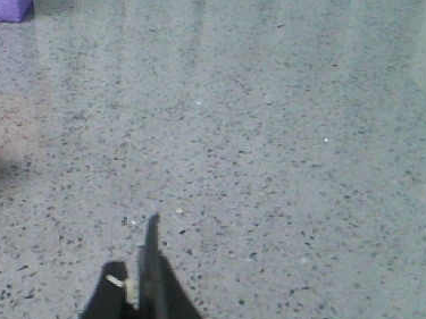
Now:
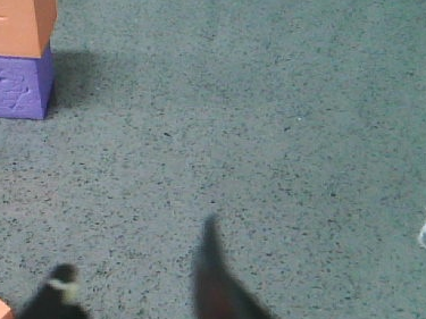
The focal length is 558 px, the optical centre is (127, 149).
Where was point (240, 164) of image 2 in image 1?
[232, 47]
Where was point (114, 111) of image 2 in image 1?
[96, 17]
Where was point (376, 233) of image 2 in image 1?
[386, 89]
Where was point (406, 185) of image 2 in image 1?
[413, 59]
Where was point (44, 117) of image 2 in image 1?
[21, 20]
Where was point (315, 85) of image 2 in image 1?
[306, 1]
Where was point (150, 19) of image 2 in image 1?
out of view
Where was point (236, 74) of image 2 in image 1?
out of view
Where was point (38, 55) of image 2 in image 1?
out of view
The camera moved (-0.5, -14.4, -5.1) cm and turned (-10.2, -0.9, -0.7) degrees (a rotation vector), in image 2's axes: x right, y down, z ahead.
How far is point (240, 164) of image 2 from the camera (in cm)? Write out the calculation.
In image 1: (232, 47)
Lens distortion: small
Without the rotation = (232, 47) rotated by (10.2, 0.9, 0.7) degrees = (249, -59)
Parallax in y = -59 - 164 = -223 px
Pixels from centre = -59 - 149 = -208 px
Depth = (focal length × move down - pixels from centre × move ahead) / parallax = (558 × (-14.4) - (-208) × (-5.1)) / (-223) = (-8035.2 - 1060.8) / (-223) = -9096 / (-223) = 40.8 cm
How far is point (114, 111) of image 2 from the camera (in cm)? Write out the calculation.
In image 1: (96, 17)
Lens distortion: small
Without the rotation = (96, 17) rotated by (10.2, 0.9, 0.7) degrees = (106, -94)
Parallax in y = -94 - 111 = -205 px
Pixels from centre = -94 - 149 = -243 px
Depth = (focal length × move down - pixels from centre × move ahead) / parallax = (558 × (-14.4) - (-243) × (-5.1)) / (-205) = (-8035.2 - 1239.3) / (-205) = -9274.5 / (-205) = 45.2 cm
